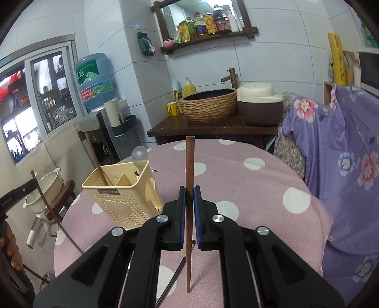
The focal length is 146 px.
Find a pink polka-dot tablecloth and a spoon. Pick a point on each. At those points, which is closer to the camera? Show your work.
Pink polka-dot tablecloth: pixel (248, 189), depth ≈ 33.6 cm
Spoon: pixel (139, 154), depth ≈ 25.6 cm
Compare the depths: 25.6 < 33.6
Closer: spoon
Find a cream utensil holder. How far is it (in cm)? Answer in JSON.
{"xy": [118, 196], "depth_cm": 21.9}
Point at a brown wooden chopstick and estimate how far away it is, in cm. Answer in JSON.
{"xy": [189, 166], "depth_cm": 11.8}
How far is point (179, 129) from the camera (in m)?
0.830
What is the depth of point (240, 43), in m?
0.773
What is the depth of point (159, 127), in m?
0.954
